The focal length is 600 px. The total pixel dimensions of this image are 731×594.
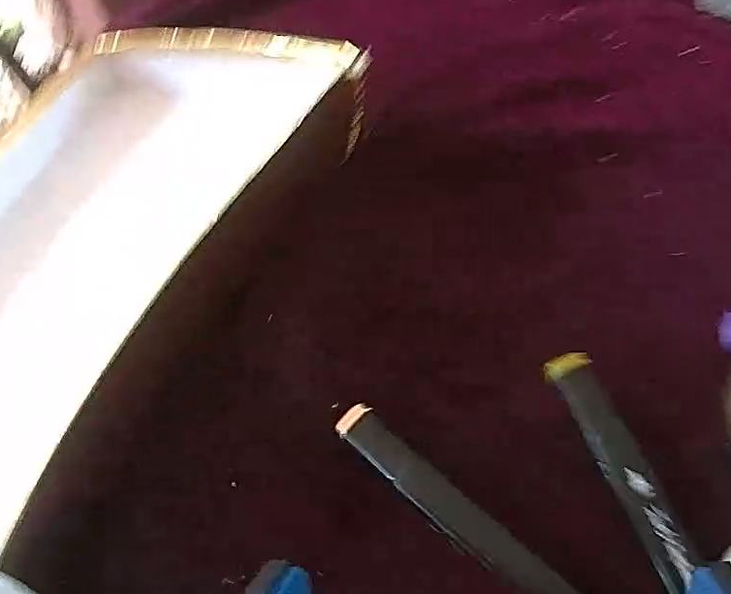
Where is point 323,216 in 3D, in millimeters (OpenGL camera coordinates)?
(-19, 35, -258)

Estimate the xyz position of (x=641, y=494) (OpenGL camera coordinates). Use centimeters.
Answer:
(7.9, -5.6, -15.2)

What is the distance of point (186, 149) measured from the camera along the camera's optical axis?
12.33 inches

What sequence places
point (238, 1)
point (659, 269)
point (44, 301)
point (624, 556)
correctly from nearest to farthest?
1. point (624, 556)
2. point (659, 269)
3. point (44, 301)
4. point (238, 1)

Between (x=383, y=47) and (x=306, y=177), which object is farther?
(x=383, y=47)

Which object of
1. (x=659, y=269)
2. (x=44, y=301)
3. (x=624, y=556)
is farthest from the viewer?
(x=44, y=301)

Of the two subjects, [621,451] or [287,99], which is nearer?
[621,451]

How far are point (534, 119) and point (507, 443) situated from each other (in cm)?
15.6

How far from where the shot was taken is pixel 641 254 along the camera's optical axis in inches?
8.19

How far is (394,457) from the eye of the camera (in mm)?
178

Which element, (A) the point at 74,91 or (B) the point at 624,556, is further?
(A) the point at 74,91

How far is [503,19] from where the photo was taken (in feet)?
1.045

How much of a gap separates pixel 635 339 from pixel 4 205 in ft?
1.242

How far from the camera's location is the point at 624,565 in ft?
0.491

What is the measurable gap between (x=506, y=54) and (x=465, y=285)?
0.152 meters

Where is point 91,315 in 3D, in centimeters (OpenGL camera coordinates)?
(-13.2, -0.3, -26.7)

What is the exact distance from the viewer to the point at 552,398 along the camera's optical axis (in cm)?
18.6

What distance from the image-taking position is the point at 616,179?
232 mm

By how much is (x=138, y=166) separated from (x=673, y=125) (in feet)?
0.909

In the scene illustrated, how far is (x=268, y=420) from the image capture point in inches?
8.28

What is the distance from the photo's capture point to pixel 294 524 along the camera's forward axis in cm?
18.6

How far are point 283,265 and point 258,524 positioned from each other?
0.106 m
